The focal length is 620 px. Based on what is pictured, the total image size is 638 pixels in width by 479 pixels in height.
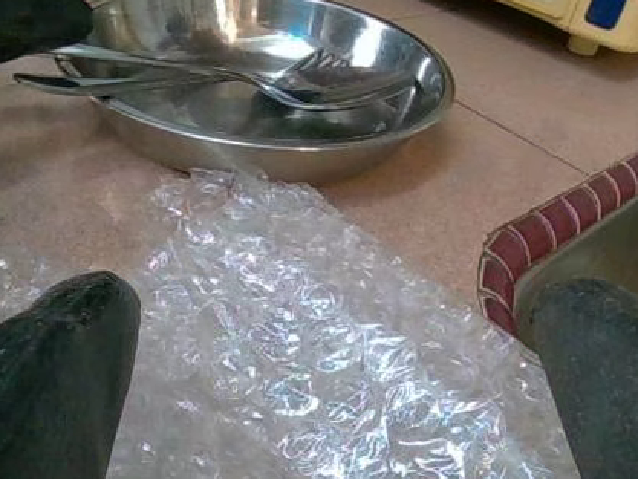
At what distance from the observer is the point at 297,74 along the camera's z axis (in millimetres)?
303

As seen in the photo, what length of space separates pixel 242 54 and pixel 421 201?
0.129 metres

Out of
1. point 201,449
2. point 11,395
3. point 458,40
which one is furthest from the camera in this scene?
point 458,40

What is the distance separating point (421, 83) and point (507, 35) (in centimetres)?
15.2

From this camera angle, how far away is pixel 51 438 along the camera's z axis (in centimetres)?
6.6

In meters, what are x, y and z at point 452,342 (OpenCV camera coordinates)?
(0.029, 0.023, 0.136)

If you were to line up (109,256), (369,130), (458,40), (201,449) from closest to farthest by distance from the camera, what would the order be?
1. (201,449)
2. (109,256)
3. (369,130)
4. (458,40)

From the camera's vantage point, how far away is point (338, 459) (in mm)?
114

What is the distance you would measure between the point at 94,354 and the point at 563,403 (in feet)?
0.221

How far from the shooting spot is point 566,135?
1.002 feet

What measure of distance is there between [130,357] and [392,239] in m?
0.140

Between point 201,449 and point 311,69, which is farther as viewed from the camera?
point 311,69

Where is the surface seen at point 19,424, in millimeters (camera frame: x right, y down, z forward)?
(-31, 19, 61)

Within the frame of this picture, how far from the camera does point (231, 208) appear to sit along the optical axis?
0.199 metres

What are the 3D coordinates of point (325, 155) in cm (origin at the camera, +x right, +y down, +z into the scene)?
(0.2, -3.0, 21.9)

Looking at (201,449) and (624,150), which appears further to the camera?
(624,150)

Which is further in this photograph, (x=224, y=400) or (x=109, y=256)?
(x=109, y=256)

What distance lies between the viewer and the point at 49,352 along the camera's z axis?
6.9cm

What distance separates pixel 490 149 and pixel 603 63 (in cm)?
15.6

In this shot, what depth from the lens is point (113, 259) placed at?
0.637 ft

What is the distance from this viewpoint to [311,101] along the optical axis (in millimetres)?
274

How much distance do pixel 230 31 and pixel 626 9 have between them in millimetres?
212

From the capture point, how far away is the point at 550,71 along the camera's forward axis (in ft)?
1.196
